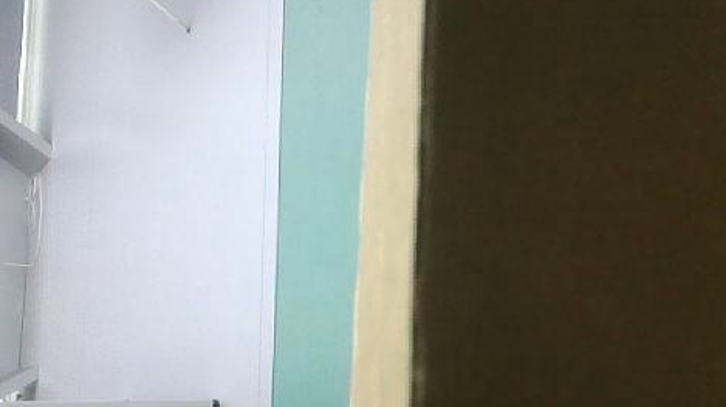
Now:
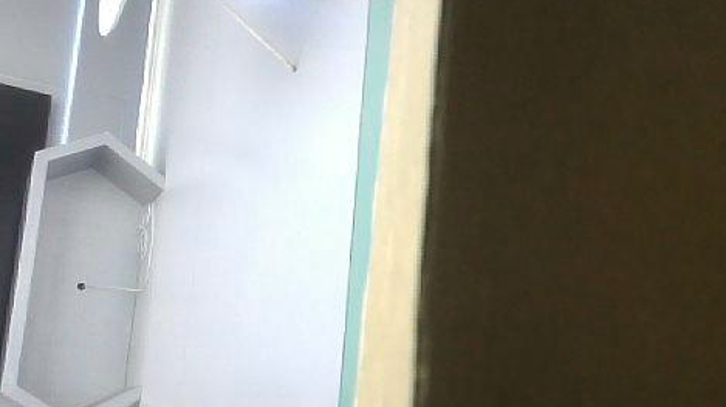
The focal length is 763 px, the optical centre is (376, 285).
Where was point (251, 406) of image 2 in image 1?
[159, 380]
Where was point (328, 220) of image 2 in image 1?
[233, 188]
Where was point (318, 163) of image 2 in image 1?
[218, 129]
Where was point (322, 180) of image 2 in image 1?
[224, 146]
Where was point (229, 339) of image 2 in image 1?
[132, 313]
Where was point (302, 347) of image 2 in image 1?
[211, 318]
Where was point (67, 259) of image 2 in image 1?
out of view
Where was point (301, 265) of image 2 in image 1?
[205, 234]
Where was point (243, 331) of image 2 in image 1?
[147, 305]
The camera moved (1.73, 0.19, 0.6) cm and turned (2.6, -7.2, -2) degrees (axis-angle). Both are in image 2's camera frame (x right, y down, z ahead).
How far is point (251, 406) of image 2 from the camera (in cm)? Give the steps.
In image 1: (159, 380)
Lens distortion: small
Corrected for the turn = (159, 380) rotated by (-2.6, 7.2, 2) degrees = (255, 406)
Disparity in x = 255 − 251 = 4 px, too small to triangulate
Depth by eye ≈ 321.6 cm
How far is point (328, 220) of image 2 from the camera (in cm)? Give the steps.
In image 1: (233, 188)
Lens distortion: small
Corrected for the turn = (233, 188) rotated by (-2.6, 7.2, 2) degrees = (334, 221)
Disparity in x = 334 − 328 = 6 px, too small to triangulate
Depth by eye ≈ 277.3 cm
